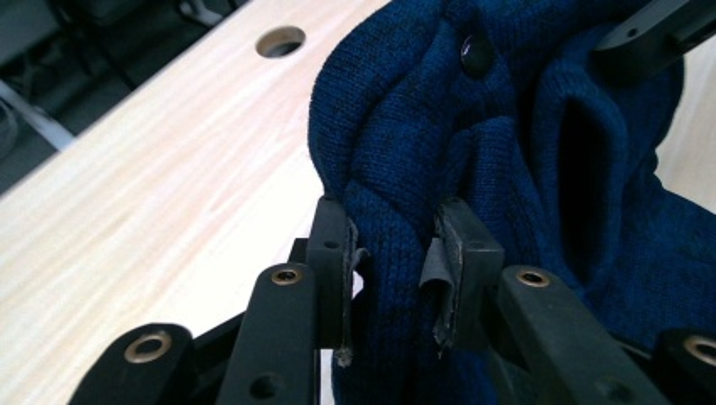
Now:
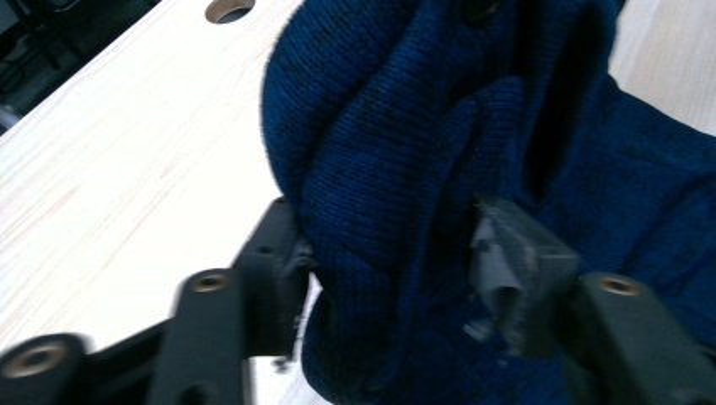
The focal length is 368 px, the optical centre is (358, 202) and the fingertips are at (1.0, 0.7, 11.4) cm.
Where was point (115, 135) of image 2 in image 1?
[167, 163]
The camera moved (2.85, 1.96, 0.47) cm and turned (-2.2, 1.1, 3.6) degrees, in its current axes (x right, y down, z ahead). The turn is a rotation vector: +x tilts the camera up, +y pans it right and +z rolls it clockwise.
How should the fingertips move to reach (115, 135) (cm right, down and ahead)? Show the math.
In image 1: (167, 163)
Lens distortion: small
With the camera's turn undone = (167, 163) rotated by (2.2, -1.1, -3.6) degrees = (155, 161)
Disparity in x = 155 - 115 = 40 px
Pixels from centre = 155 - 358 = -203 px
Depth = (focal length * move right - pixels from centre * move ahead) / disparity = (368 * 2.85 - (-203) * 0.47) / 40 = (1048.8 - (-95.41)) / 40 = 1144.21 / 40 = 28.6 cm
Right of the camera ≈ -19.1 cm
Down from the camera ≈ -5.3 cm
From the fingertips = (right, down, depth) - fingertips = (-19.1, -5.3, 28.6) - (1.0, 0.7, 11.4) = (-20.1, -6.0, 17.2) cm
Between the fingers? no
